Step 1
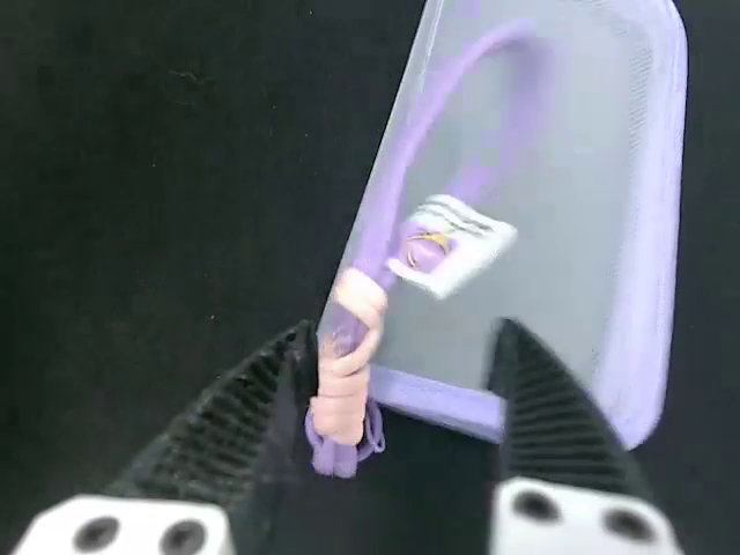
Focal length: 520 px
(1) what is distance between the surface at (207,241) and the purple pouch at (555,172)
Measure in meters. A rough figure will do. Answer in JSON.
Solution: {"estimate_m": 0.14}
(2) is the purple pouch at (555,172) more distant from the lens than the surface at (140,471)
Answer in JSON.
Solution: {"estimate": true}
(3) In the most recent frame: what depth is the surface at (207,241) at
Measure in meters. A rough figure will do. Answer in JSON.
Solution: {"estimate_m": 0.18}
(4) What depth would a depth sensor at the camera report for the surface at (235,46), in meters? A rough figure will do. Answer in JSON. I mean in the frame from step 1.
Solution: {"estimate_m": 0.19}
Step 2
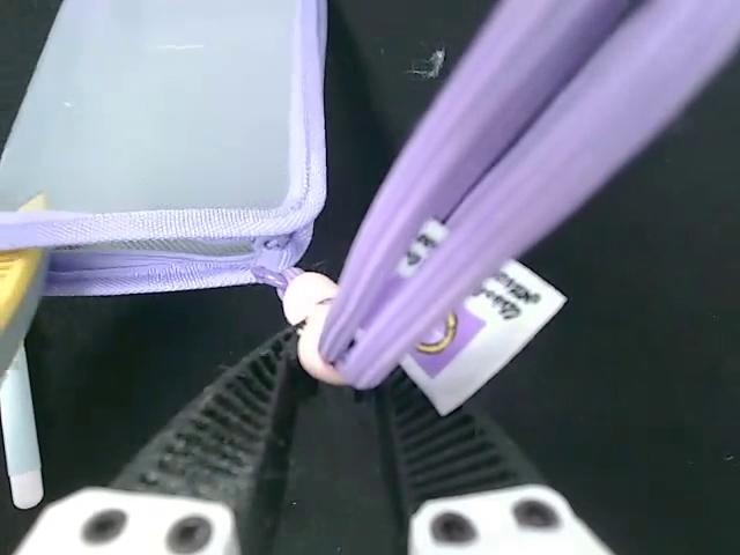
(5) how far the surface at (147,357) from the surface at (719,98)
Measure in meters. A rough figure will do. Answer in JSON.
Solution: {"estimate_m": 0.33}
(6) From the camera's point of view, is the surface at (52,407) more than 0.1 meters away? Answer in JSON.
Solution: {"estimate": true}
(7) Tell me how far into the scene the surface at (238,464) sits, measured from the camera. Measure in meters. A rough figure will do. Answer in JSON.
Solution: {"estimate_m": 0.09}
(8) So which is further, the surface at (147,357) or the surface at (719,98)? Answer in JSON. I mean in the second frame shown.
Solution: {"estimate": "surface at (719,98)"}
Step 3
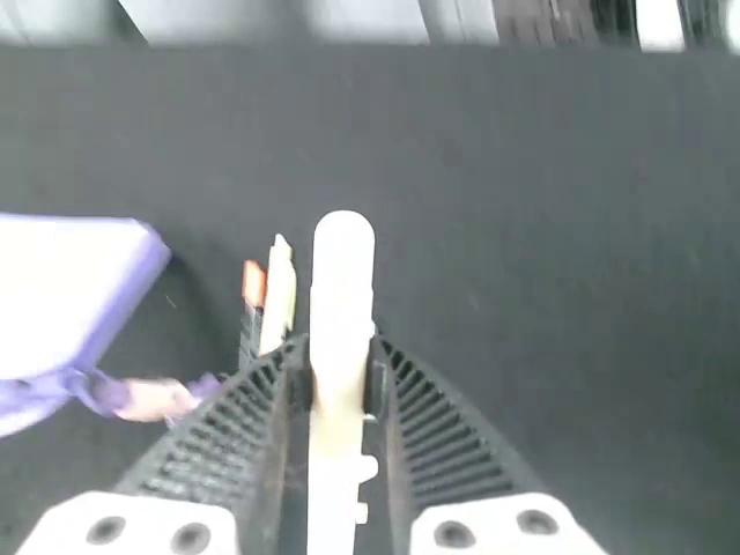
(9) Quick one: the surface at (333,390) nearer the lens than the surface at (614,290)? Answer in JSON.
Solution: {"estimate": true}
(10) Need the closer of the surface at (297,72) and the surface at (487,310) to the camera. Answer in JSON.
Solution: {"estimate": "surface at (487,310)"}
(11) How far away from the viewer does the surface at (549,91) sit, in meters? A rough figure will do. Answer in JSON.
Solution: {"estimate_m": 0.37}
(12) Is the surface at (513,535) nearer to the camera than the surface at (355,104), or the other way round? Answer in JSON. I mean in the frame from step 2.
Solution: {"estimate": "surface at (513,535)"}
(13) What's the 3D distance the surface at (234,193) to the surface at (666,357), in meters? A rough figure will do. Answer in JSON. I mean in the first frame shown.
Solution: {"estimate_m": 0.18}
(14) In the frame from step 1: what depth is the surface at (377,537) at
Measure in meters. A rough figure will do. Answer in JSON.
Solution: {"estimate_m": 0.17}
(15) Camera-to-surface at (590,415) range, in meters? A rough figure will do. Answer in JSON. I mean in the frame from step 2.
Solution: {"estimate_m": 0.25}
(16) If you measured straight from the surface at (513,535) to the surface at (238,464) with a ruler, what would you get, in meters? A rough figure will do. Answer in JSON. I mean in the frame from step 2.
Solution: {"estimate_m": 0.04}
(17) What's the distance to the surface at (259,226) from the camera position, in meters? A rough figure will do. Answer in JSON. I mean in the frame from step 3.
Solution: {"estimate_m": 0.38}
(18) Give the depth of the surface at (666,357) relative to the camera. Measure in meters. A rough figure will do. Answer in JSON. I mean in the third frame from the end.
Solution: {"estimate_m": 0.21}
